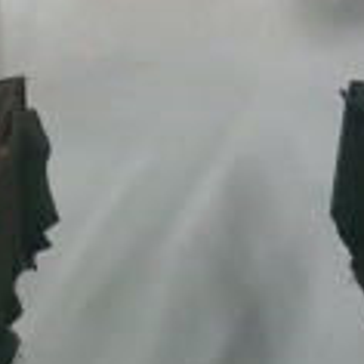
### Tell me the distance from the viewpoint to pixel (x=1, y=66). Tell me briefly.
Roughly 6.4 inches from the viewpoint.

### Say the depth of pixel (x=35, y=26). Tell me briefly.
The camera is 6.8 inches from pixel (x=35, y=26).

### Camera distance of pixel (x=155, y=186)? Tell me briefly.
I'd say 5.8 inches.

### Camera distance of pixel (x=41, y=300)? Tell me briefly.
I'd estimate 5.0 inches.

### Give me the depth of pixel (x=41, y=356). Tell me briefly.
Depth: 4.8 inches.

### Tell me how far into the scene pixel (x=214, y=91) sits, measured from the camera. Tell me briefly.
Close to 6.6 inches.

